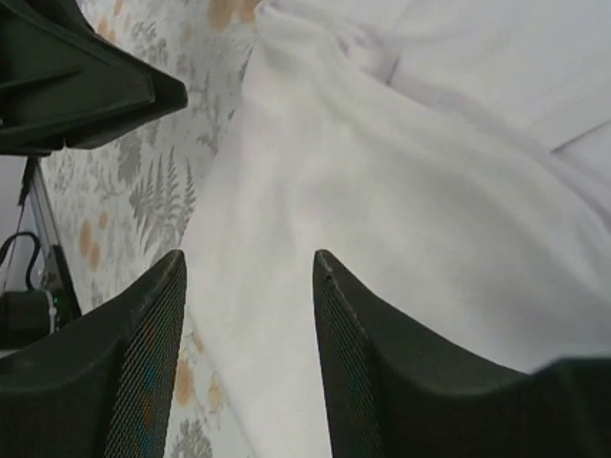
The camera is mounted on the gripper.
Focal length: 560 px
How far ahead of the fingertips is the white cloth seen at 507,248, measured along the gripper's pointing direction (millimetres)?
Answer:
25
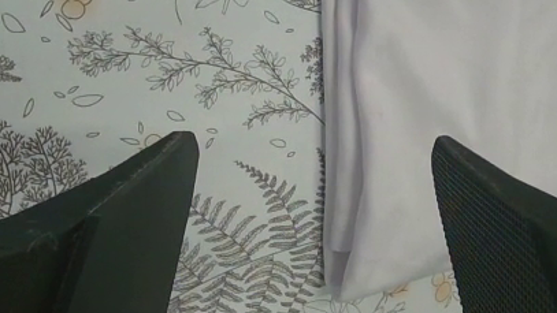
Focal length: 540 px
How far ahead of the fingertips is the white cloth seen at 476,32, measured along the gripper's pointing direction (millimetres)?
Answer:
130
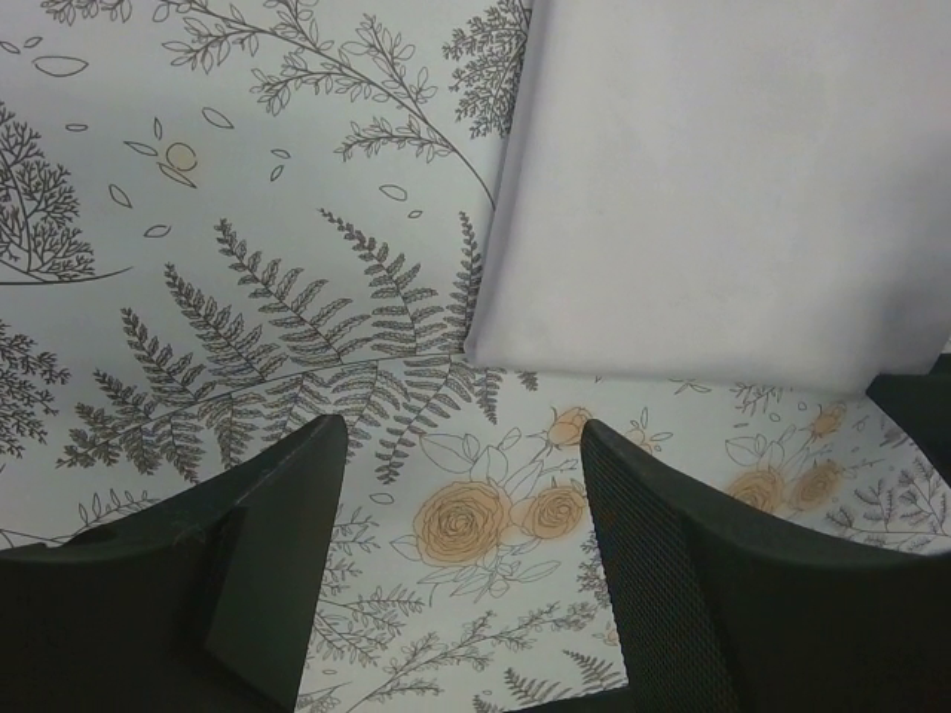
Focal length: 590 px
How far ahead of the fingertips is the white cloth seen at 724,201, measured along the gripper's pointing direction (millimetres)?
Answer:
100
